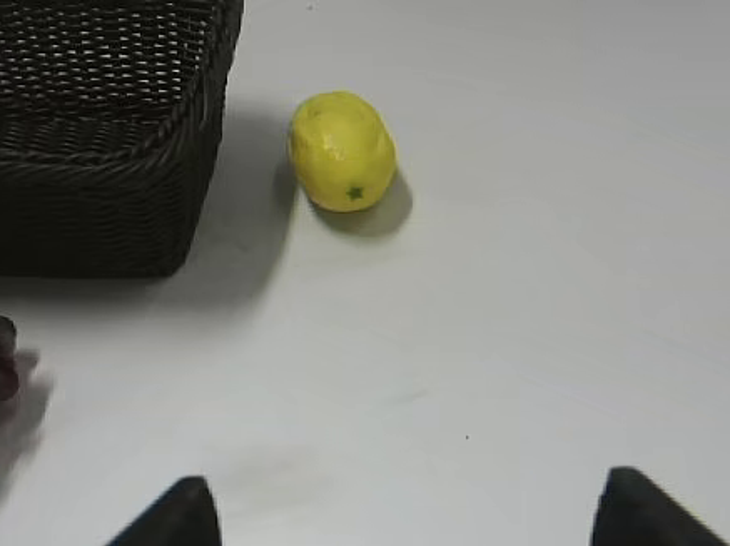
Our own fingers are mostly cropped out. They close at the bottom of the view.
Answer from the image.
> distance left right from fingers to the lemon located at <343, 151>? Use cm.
3.0 left
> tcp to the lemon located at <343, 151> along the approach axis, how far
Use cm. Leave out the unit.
38.8
